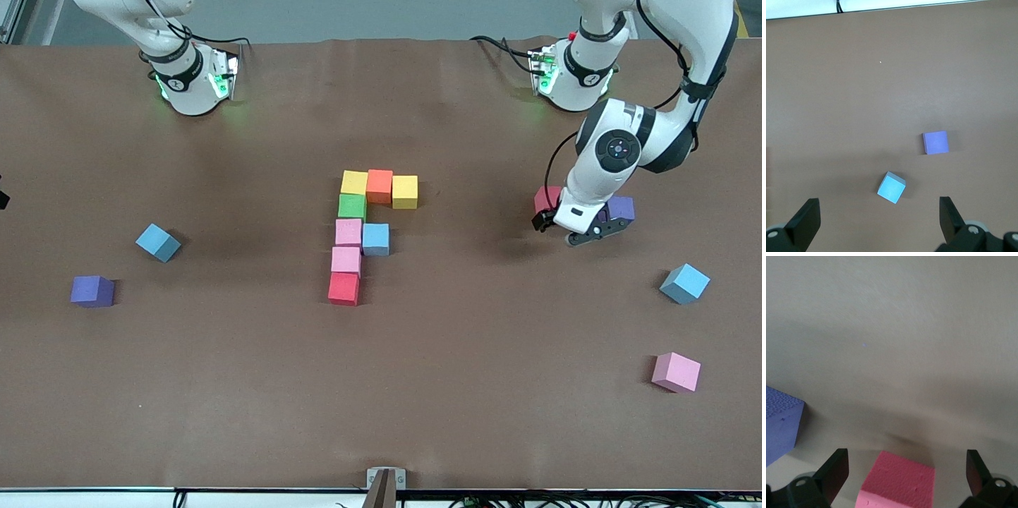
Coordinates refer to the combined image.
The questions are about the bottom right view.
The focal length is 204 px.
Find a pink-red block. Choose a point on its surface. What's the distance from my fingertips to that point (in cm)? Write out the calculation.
Where the fingertips would meet: pixel (907, 461), depth ≈ 16.4 cm
Pink-red block: pixel (897, 481), depth ≈ 17.8 cm
Forward = object depth - fingertip depth = 17.8 - 16.4 = 1.4 cm
Right of the fingertips ≈ -0.9 cm
Down from the fingertips ≈ 2.3 cm
Distance = √(forward² + right² + down²) = √(1.4² + (-0.9)² + 2.3²) = 2.8 cm
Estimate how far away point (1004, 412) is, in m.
0.19
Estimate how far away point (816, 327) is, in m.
0.20
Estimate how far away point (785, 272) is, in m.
0.19
